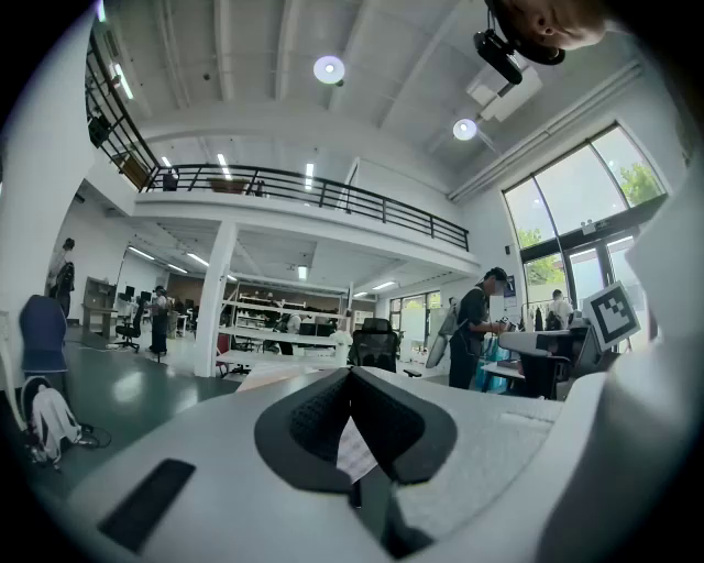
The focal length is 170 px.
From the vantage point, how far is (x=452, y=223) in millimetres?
3773

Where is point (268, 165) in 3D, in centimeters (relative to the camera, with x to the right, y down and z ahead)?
(-287.1, -418.6, 481.8)

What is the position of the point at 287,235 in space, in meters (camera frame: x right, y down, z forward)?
(-1.032, -0.786, 2.597)

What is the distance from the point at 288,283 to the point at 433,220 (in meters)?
3.586

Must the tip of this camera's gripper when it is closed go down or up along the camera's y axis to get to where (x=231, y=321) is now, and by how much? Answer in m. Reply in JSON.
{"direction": "down", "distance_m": 0.614}

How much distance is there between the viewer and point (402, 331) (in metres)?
5.875

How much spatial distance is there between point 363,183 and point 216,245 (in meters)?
3.199

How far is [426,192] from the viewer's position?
393.5 cm

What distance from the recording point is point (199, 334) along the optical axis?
180.5cm

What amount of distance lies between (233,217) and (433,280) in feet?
16.878

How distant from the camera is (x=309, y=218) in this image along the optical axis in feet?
8.379

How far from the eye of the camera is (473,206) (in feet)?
12.366

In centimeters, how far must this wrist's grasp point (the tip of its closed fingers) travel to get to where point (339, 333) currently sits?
100.3

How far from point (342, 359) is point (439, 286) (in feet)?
14.467

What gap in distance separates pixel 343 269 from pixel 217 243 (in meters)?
3.275

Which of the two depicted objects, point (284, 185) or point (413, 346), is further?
point (413, 346)

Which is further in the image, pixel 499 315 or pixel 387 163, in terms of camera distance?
pixel 387 163

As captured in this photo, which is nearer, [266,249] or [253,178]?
[253,178]

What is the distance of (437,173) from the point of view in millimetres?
3959

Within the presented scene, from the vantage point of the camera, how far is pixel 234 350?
2.558 m

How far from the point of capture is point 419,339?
5.044m

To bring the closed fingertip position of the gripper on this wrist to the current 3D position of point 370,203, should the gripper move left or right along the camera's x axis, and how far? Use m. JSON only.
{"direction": "right", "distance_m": 0.409}

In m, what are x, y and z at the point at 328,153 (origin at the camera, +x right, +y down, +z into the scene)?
(-0.682, -4.100, 4.426)

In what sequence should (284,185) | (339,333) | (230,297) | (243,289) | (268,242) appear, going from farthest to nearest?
(243,289) → (268,242) → (284,185) → (230,297) → (339,333)

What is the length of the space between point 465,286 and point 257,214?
4724 mm

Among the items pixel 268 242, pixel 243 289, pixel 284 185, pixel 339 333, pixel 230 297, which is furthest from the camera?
pixel 243 289

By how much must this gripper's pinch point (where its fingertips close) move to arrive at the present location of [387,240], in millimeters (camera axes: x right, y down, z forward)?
(670, -829, 2784)
